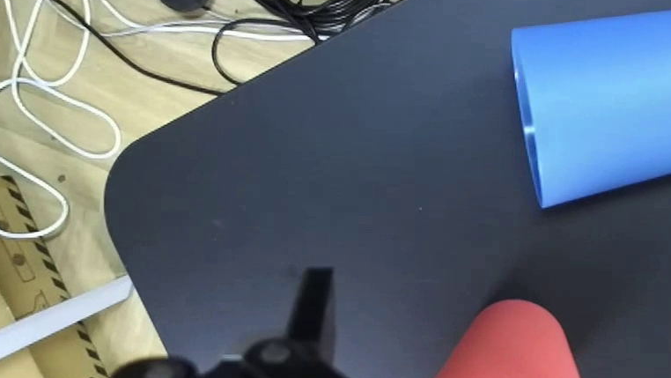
Operator: Let me know the depth of the red-orange cup seen at [509, 360].
Robot: 26.4 cm from the camera.
Operator: What's the length of the vector from the red-orange cup seen at [509, 360] to the counter seen at [351, 192]?
Robot: Somewhere around 16.4 cm.
Operator: Between point [591, 128] and point [527, 202], which is at greater depth?
Robot: Probably point [527, 202].
Operator: Checking: how far is point [512, 235] from my camera right now?
Robot: 37.0 cm from the camera.
